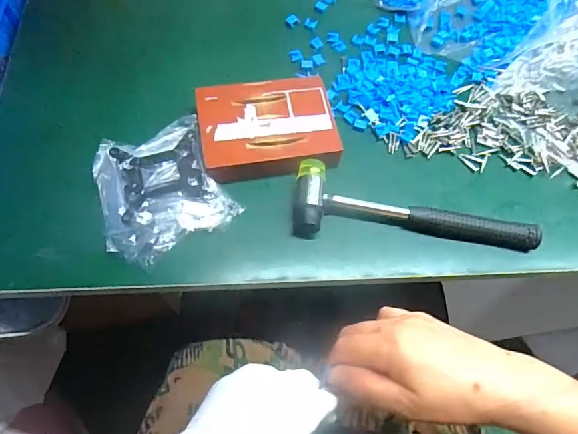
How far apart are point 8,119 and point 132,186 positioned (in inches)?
6.00

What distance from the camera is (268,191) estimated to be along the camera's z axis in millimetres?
431

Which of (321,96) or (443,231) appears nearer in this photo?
(443,231)

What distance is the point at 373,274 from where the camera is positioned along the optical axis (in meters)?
0.40

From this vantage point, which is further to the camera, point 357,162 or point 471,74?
point 471,74

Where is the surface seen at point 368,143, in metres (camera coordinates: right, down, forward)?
(0.088, -0.082, 0.467)

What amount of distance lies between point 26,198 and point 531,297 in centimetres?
121.1

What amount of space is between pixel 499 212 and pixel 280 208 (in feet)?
0.75

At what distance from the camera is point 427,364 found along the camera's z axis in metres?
0.30

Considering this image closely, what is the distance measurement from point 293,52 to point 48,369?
2.208 ft

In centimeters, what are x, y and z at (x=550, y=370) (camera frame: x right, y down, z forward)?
(19.3, 11.3, 31.1)

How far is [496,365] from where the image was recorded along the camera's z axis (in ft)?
1.00

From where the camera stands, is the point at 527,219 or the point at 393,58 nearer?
the point at 527,219

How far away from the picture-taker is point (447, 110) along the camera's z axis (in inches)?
19.25

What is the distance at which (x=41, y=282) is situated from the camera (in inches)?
15.40

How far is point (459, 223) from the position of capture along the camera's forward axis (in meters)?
0.41

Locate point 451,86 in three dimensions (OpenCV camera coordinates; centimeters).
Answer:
(19.5, -15.6, 50.5)

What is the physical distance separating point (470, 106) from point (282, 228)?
0.889ft

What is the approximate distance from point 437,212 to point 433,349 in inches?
6.03

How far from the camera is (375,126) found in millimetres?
474

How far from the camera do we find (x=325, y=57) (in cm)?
51.5

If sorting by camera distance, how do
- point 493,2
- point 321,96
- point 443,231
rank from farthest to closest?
1. point 493,2
2. point 321,96
3. point 443,231

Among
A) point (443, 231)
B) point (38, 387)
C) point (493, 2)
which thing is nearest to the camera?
point (443, 231)
